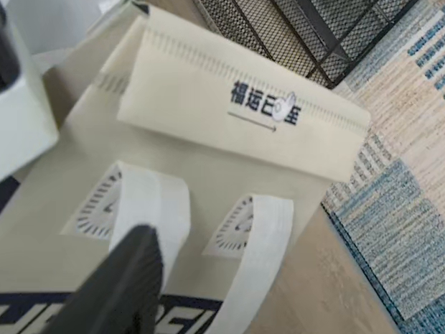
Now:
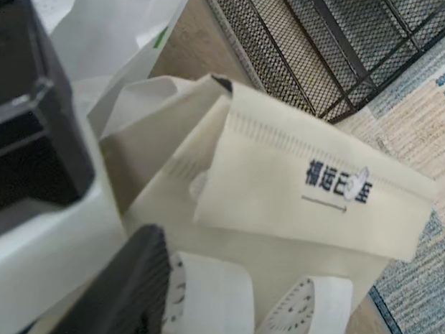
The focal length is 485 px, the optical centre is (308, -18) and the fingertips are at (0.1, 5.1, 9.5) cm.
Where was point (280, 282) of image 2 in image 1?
[225, 201]
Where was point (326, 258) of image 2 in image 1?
[267, 180]
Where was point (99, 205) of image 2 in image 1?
[24, 95]
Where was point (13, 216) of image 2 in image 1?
out of view
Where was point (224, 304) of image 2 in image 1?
[159, 208]
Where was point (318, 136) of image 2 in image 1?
[240, 60]
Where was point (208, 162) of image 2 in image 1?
[130, 74]
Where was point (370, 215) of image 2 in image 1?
[301, 137]
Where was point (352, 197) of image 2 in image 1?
[281, 118]
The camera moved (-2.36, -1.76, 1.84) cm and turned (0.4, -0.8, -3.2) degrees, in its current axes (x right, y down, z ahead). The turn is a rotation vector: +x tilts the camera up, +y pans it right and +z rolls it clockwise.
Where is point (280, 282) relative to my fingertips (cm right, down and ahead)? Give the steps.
Match in image 1: (225, 201)
Lens distortion: small
Corrected for the turn = (225, 201) rotated by (-0.4, 0.8, 3.2) degrees = (220, 200)
Parallax in y = 200 - 282 = -82 px
Pixels from centre = 200 - (-18) = 218 px
Depth = (focal length * move down - pixels from centre * move ahead) / parallax = (485 * (-1.76) - 218 * 1.84) / (-82) = (-853.6 - 401.12) / (-82) = -1254.72 / (-82) = 15.3 cm
Right of the camera ~ -0.9 cm
Down from the camera ~ 8.8 cm
Offset = (right, down, depth) - fingertips = (-0.9, 8.8, 15.3) - (0.1, 5.1, 9.5) = (-1.0, 3.7, 5.8) cm
Between the fingers? no
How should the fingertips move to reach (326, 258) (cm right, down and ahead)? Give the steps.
Match in image 1: (267, 180)
Lens distortion: small
Corrected for the turn = (267, 180) rotated by (-0.4, 0.8, 3.2) degrees = (263, 181)
Parallax in y = 181 - 258 = -77 px
Pixels from centre = 181 - (-18) = 199 px
Depth = (focal length * move down - pixels from centre * move ahead) / parallax = (485 * (-1.76) - 199 * 1.84) / (-77) = (-853.6 - 366.16) / (-77) = -1219.76 / (-77) = 15.8 cm
Right of the camera ~ 0.6 cm
Down from the camera ~ 8.4 cm
Offset = (right, down, depth) - fingertips = (0.6, 8.4, 15.8) - (0.1, 5.1, 9.5) = (0.5, 3.3, 6.3) cm
Between the fingers? no
